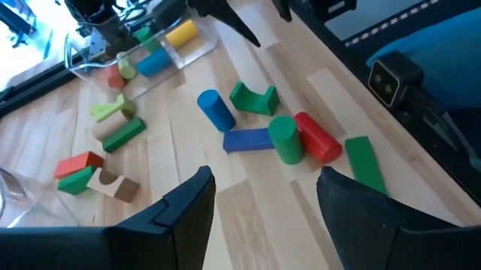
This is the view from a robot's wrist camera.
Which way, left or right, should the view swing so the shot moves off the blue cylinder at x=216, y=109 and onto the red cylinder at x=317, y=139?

right

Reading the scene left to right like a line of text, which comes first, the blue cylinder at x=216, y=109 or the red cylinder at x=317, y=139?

the blue cylinder

